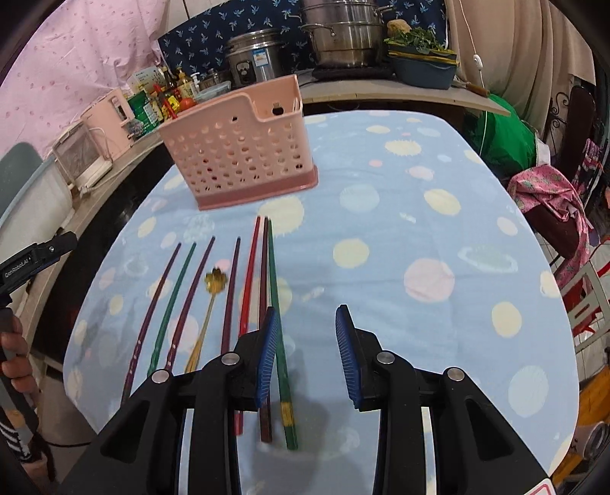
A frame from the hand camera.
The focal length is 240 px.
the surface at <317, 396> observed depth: 15.3 centimetres
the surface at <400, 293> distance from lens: 18.9 centimetres
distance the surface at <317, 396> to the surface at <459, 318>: 13.0 centimetres
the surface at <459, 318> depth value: 16.2 centimetres
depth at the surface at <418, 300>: 18.1 centimetres
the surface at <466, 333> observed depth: 15.3 centimetres
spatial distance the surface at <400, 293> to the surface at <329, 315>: 6.4 centimetres
